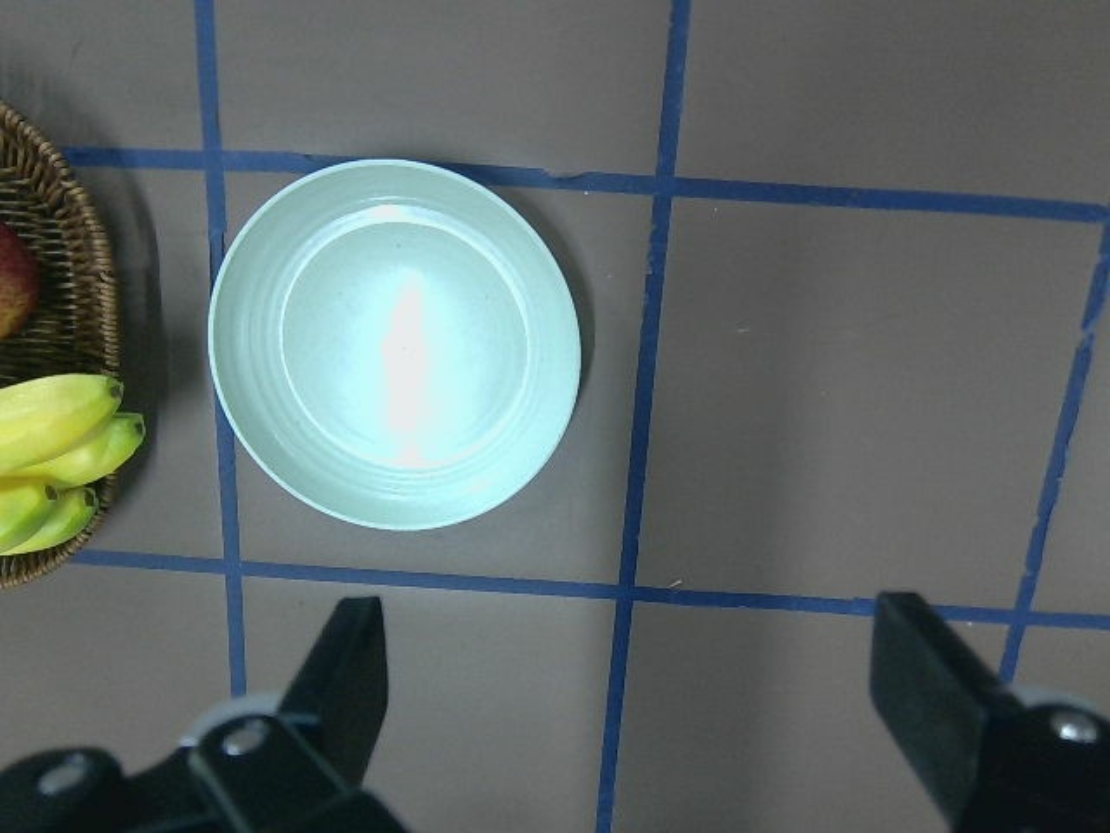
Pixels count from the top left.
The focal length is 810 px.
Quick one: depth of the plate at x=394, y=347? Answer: Around 45.1 cm
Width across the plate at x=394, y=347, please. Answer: Around 19.7 cm
